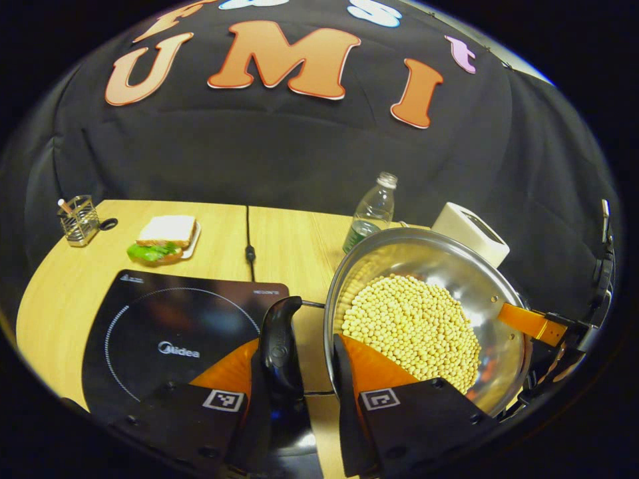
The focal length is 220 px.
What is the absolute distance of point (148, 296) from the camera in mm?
198

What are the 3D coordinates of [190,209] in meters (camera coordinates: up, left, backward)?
(0.088, 0.318, -0.456)

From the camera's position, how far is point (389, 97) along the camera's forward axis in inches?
17.38

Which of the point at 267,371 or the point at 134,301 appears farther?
the point at 134,301

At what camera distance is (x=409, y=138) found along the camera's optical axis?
53.2cm

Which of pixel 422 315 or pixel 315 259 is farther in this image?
pixel 315 259

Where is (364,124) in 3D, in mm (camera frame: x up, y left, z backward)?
(352, -129, -492)

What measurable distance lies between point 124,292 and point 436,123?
2.830ft

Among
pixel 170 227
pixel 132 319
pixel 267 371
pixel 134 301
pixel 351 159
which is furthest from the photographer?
pixel 351 159

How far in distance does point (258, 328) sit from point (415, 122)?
0.686 metres

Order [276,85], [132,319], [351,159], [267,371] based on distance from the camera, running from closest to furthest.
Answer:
[267,371] < [132,319] < [276,85] < [351,159]

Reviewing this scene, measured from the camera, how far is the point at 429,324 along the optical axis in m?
0.184

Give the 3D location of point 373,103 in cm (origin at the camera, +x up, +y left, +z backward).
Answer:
(41.6, -15.7, -45.2)

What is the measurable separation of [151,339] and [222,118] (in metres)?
0.539

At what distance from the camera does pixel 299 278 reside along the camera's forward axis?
358mm

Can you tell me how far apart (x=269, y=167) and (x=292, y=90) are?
24.7cm

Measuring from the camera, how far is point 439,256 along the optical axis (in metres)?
0.221

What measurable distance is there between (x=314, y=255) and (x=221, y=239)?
19.1cm

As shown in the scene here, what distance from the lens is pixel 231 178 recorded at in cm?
52.3

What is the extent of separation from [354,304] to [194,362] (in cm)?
17.8

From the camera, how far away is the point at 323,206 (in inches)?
25.21

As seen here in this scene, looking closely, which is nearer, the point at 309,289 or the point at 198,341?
the point at 198,341

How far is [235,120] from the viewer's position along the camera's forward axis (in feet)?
1.384
